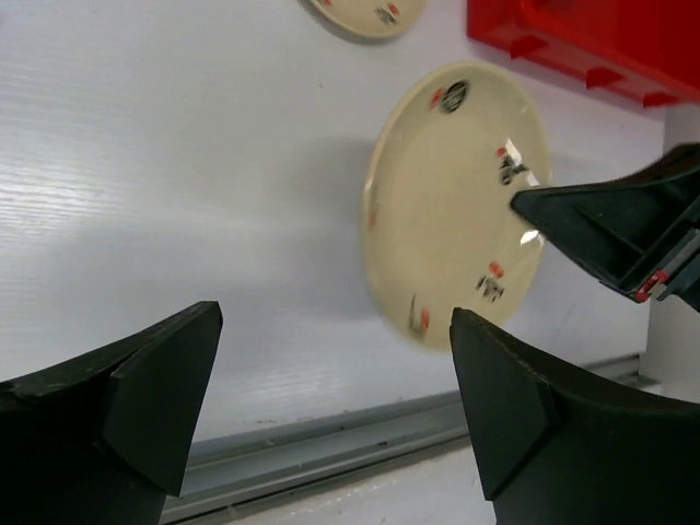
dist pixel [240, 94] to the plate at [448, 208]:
0.18 meters
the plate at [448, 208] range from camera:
0.25 meters
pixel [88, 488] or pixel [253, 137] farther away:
pixel [253, 137]
